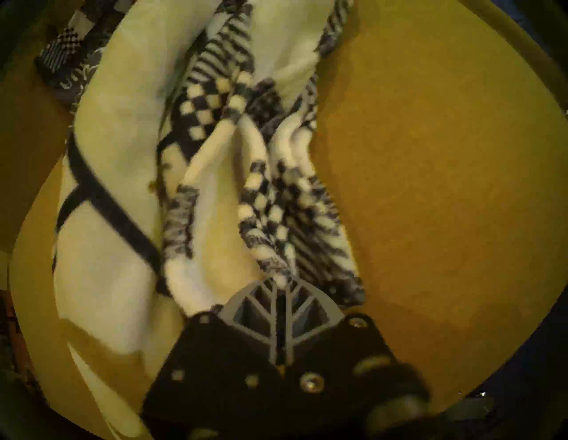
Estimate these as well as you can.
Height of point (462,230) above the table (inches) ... 0.0
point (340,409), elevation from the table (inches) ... 5.6
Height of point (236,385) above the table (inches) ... 5.5
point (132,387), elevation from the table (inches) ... 3.4
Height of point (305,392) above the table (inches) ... 5.5
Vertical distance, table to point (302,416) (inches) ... 5.7
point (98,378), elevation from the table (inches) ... 3.7
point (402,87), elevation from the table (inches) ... 0.0
